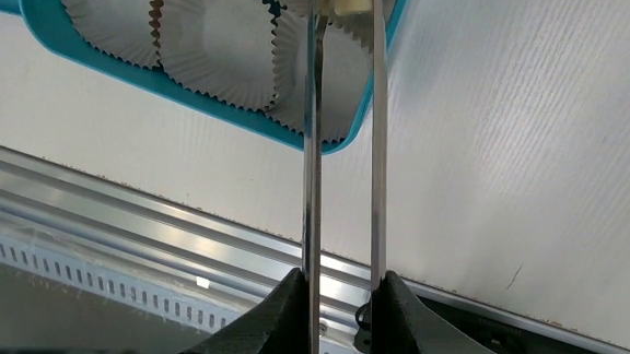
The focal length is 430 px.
whats the distance to the tray at pixel (45, 15) from the gripper fingers
8.7 inches

